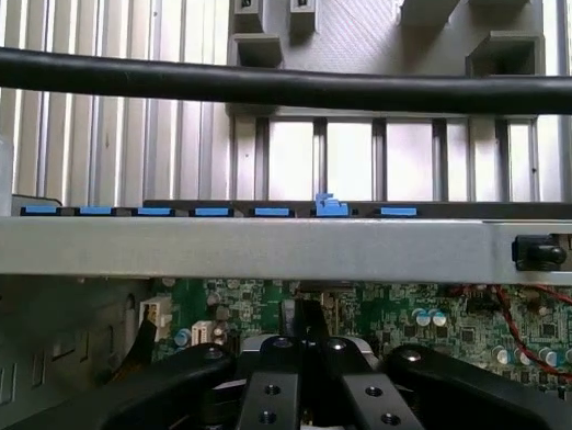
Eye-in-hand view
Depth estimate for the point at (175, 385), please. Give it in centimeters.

about 9 cm

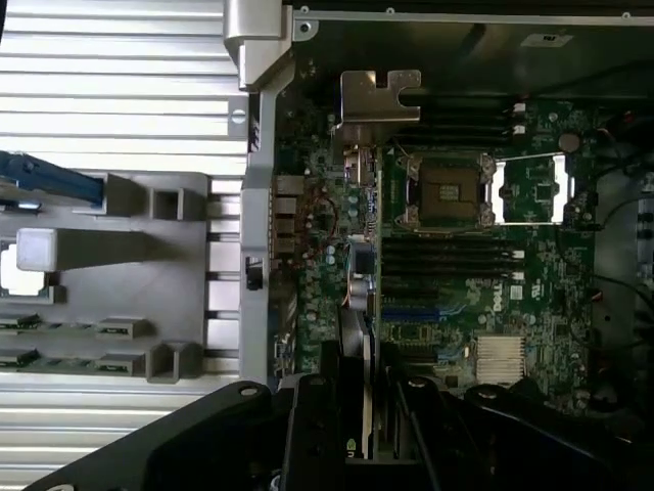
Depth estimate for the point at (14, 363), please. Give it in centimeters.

about 39 cm

